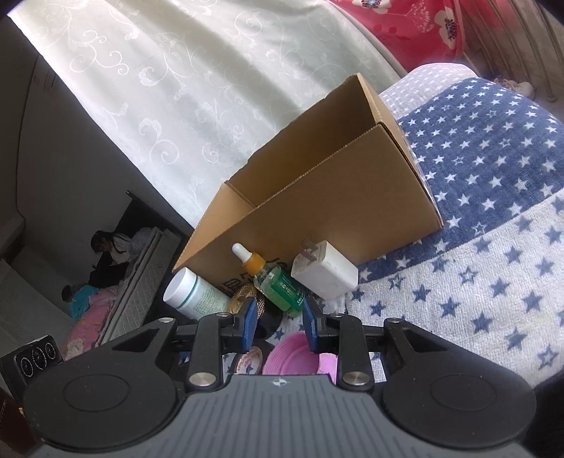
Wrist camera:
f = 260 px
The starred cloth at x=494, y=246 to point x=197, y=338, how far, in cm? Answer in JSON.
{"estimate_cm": 18.9}
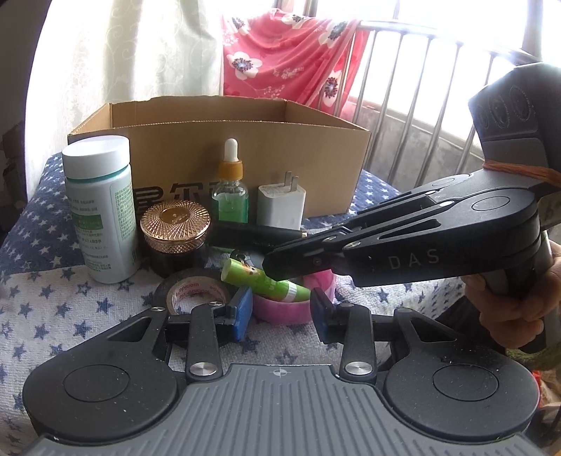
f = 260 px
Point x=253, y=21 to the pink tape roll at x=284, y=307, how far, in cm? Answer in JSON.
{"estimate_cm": 172.5}
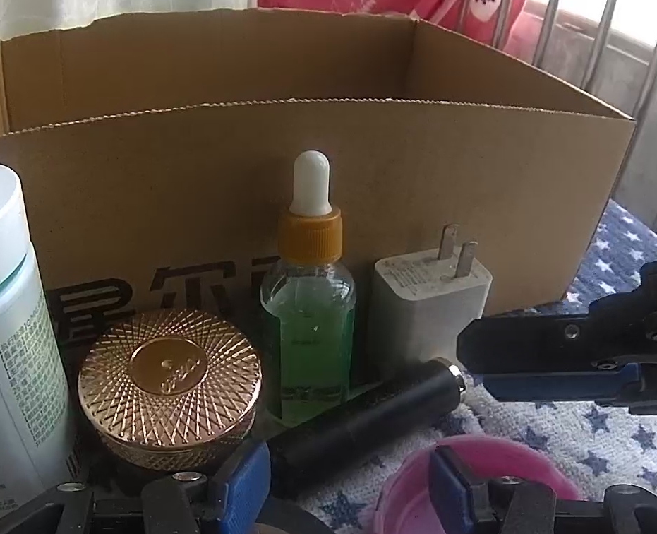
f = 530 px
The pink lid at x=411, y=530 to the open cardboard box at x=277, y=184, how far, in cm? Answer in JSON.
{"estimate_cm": 11.5}
